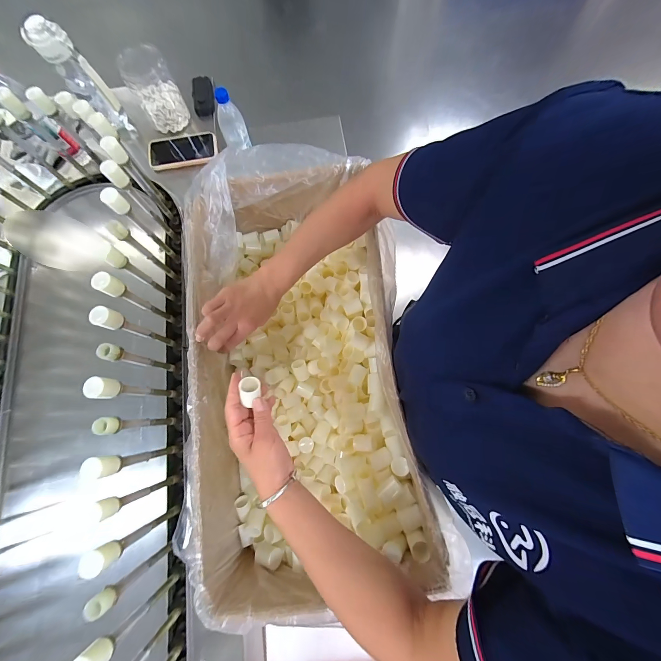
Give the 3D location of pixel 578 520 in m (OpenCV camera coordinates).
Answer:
(0.138, 0.106, 0.167)

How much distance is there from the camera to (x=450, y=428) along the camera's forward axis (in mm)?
253

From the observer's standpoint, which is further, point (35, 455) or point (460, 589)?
point (35, 455)

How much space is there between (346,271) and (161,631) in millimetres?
651

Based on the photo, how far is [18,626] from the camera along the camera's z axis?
53.0 cm

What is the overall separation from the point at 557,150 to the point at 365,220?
0.26 metres

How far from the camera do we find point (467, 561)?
1.193 ft

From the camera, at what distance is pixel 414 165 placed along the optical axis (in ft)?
1.09

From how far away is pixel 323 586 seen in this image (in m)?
0.31

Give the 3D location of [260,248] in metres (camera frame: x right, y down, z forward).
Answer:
(-0.152, -0.178, 0.652)

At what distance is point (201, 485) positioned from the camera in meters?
0.40

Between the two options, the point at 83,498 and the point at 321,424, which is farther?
the point at 83,498

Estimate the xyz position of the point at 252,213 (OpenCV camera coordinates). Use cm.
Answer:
(-15.5, -23.3, 59.6)

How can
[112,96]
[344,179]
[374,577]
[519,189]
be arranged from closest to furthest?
[519,189], [374,577], [344,179], [112,96]

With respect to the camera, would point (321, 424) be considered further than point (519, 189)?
Yes

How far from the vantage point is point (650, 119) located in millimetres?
170

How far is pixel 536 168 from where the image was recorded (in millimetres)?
203

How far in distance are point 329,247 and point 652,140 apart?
13.62 inches

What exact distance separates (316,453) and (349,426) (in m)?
0.09

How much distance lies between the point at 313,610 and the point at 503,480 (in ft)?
1.02

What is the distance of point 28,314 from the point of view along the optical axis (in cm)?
67.0

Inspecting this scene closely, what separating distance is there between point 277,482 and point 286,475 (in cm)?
1.7

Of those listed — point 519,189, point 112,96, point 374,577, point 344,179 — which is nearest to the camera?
point 519,189
